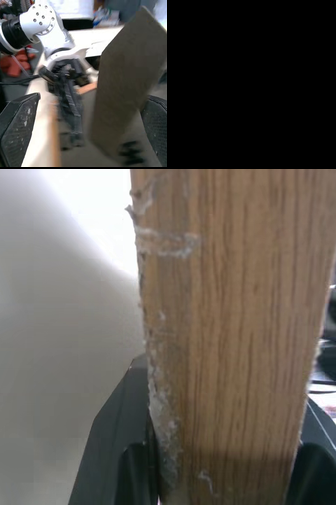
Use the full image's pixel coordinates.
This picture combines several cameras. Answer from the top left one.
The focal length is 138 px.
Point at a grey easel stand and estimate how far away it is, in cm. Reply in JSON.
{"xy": [132, 76], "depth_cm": 8.4}
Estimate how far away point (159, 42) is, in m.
0.072
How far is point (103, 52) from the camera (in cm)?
9.5
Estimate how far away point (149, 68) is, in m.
0.078
